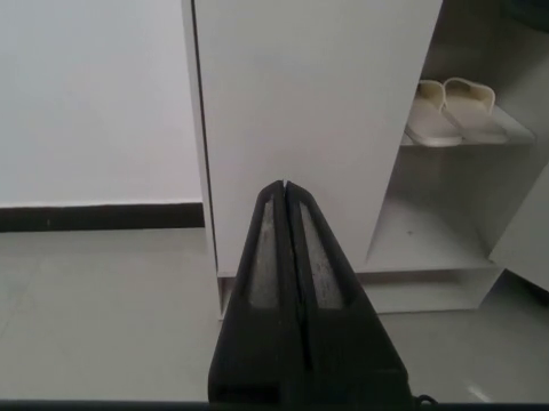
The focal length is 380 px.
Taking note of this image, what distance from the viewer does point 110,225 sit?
2.575 feet

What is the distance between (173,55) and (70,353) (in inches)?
20.49

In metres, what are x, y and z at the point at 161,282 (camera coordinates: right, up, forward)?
(-0.218, -0.149, 0.709)

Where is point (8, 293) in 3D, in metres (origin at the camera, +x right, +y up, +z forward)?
(-0.503, -0.168, 0.675)

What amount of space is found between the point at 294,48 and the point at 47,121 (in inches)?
19.97

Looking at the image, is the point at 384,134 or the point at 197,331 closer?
the point at 384,134

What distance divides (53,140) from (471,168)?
0.761 metres

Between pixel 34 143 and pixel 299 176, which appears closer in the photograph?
pixel 299 176

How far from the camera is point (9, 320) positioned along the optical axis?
2.092 ft

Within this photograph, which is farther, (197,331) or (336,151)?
(197,331)

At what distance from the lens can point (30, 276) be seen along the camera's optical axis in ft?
2.306

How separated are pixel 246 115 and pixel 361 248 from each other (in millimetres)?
276

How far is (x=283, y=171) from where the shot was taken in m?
0.449

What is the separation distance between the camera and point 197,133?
395 mm

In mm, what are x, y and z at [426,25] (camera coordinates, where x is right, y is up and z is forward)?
(142, 170, 362)

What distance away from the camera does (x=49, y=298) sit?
0.671 m

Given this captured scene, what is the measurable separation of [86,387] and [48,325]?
0.469 ft

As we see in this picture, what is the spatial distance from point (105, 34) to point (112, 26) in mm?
17

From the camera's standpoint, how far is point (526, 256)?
0.574 m

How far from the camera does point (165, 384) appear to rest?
57.7cm

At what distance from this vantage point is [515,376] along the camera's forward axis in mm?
628
